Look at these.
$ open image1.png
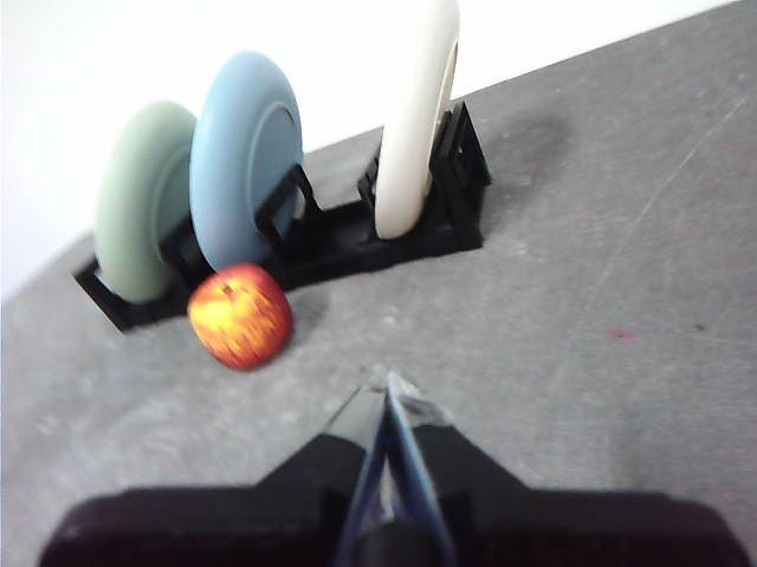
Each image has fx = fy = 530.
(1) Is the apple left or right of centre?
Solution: Left
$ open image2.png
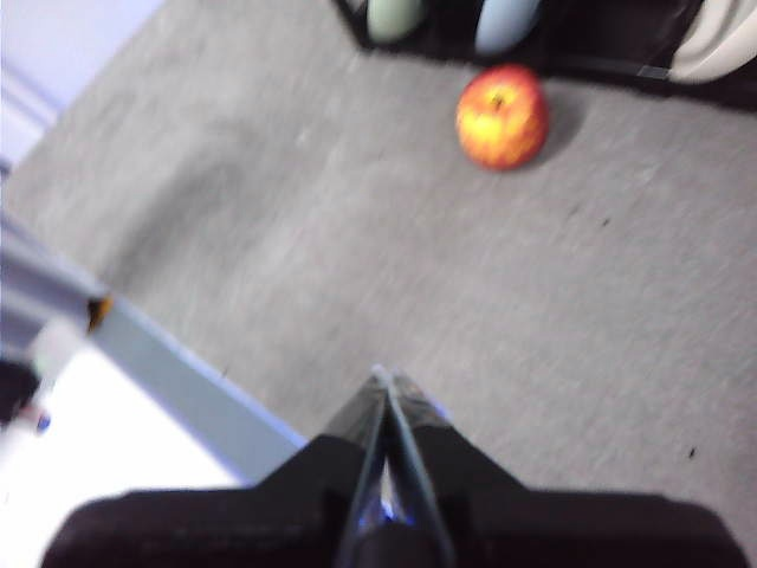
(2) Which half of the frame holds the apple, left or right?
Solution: Right
